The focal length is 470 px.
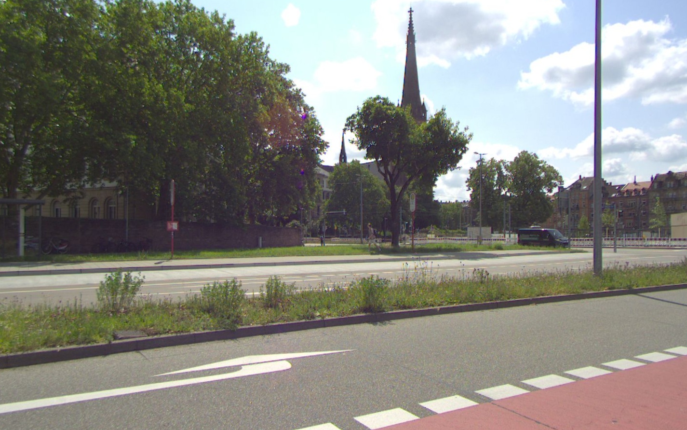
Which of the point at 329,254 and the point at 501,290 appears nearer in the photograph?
the point at 501,290

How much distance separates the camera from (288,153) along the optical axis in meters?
44.0

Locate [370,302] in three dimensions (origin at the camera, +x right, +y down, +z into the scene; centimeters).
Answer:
(44, 141, 794)

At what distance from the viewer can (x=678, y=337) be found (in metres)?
7.01

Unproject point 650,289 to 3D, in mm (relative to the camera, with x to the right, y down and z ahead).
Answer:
(7345, 1730, 12121)

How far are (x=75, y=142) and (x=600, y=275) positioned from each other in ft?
86.4

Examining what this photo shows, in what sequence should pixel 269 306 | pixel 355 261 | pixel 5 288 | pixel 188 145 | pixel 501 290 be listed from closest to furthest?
pixel 269 306, pixel 501 290, pixel 5 288, pixel 355 261, pixel 188 145

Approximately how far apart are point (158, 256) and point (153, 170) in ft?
33.4

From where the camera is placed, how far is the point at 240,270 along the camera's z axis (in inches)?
686

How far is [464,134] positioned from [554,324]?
28.8m

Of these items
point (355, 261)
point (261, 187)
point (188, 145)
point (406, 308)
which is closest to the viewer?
point (406, 308)

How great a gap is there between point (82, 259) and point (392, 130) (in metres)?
24.2

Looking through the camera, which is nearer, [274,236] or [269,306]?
[269,306]

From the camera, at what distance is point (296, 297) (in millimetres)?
8234

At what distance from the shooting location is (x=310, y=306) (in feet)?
24.5

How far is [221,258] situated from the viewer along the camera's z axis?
68.1 feet

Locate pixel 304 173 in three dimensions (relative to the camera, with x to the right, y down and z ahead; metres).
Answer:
(-4.29, -4.30, 51.35)

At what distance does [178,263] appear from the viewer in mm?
18932

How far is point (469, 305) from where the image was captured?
8.96 metres

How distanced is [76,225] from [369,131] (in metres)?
21.4

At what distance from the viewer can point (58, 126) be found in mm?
24081

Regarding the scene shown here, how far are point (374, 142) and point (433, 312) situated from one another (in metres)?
28.0

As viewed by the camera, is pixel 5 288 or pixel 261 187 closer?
pixel 5 288
